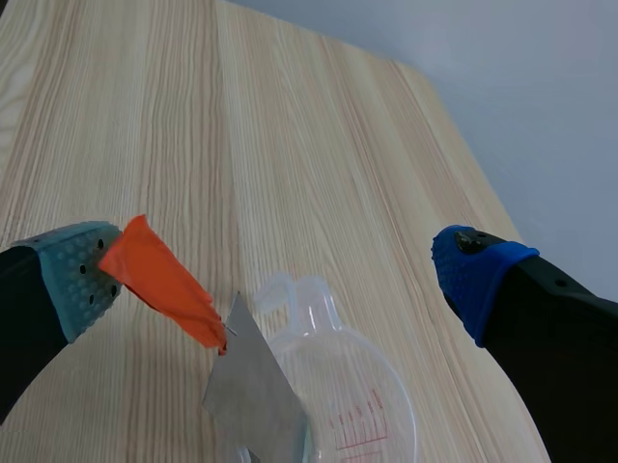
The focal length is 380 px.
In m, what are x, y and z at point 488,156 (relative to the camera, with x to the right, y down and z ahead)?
(0.346, -0.145, 0.751)

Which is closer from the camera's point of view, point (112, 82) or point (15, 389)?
point (15, 389)

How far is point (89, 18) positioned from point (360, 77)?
1.187 feet

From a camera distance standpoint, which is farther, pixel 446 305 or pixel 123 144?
pixel 446 305

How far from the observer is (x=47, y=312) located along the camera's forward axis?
8.3cm

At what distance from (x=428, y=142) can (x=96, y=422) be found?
51.0cm

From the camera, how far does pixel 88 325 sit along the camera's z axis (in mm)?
97

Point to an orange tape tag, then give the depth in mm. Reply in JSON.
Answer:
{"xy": [159, 280], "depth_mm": 93}

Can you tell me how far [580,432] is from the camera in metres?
0.07

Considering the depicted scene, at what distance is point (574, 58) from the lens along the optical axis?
594 millimetres

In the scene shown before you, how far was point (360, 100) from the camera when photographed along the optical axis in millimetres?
540

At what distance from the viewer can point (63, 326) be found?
88 millimetres

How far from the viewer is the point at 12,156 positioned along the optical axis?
0.27 meters

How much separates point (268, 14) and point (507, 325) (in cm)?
66.4

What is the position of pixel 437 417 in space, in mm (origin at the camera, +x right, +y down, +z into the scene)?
(99, 152, 302)

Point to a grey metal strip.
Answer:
(253,387)

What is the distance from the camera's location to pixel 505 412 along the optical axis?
13.12 inches

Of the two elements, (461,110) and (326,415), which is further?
(461,110)
